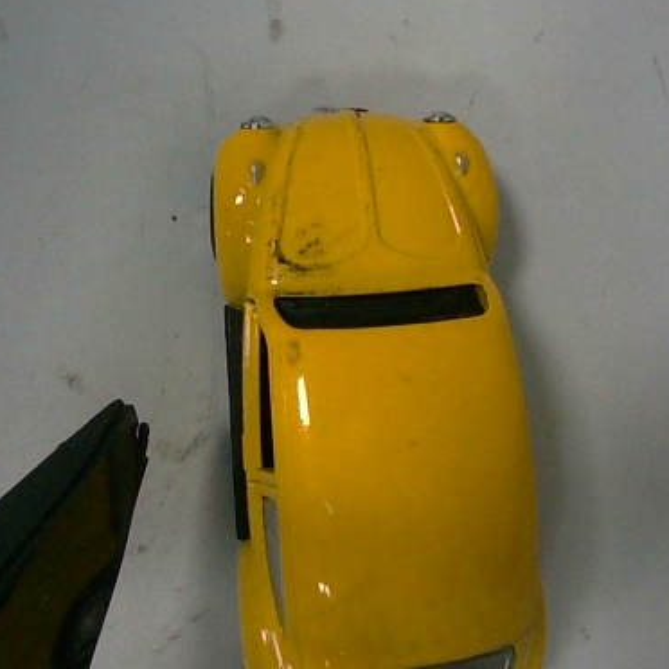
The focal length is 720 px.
> At which pixel can you see the toy, and how far away, in mm?
376,400, 95 mm
